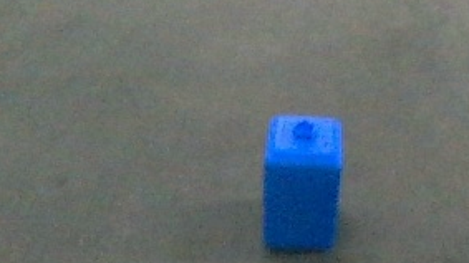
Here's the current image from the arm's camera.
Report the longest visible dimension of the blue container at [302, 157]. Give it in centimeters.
8.4 centimeters
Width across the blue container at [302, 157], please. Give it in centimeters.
4.3 centimeters
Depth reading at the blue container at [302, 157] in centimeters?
38.2 centimeters
